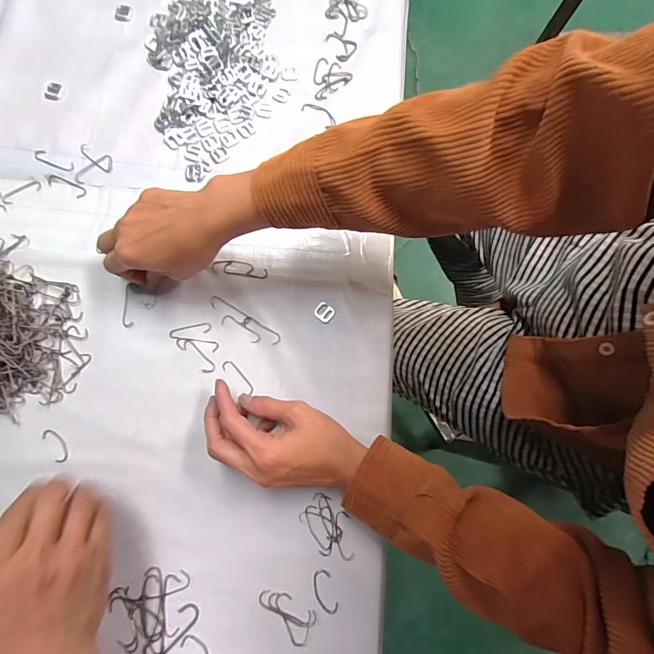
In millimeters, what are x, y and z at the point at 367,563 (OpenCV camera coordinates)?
(36, 210, 331)

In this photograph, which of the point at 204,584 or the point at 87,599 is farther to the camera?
the point at 204,584

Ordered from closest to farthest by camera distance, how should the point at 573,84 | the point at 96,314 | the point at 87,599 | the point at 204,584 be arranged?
the point at 573,84 → the point at 87,599 → the point at 204,584 → the point at 96,314

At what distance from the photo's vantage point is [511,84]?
22.1 centimetres

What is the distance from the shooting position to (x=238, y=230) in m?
0.290

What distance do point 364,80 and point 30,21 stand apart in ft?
1.256

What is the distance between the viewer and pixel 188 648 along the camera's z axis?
313 mm

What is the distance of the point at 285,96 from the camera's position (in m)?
0.415

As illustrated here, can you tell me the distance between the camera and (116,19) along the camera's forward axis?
426 mm

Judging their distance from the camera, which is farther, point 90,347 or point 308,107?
point 308,107

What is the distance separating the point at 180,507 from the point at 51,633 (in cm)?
11.4

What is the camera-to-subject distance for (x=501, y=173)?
0.779 feet

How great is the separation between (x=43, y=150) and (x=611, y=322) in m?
0.588

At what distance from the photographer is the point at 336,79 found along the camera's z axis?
0.420 metres

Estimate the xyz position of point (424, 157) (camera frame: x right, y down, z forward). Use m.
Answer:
(0.063, -0.109, 0.241)

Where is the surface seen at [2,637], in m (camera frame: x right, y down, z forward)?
(-0.189, 0.181, 0.218)

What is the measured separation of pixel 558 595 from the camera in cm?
25.4

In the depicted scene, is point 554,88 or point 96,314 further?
point 96,314

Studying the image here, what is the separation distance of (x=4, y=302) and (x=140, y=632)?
0.318 metres

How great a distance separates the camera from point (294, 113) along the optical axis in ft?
1.347

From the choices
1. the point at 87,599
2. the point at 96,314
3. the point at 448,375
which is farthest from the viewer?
the point at 448,375

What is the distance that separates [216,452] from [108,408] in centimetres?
12.8

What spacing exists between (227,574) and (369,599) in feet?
0.415
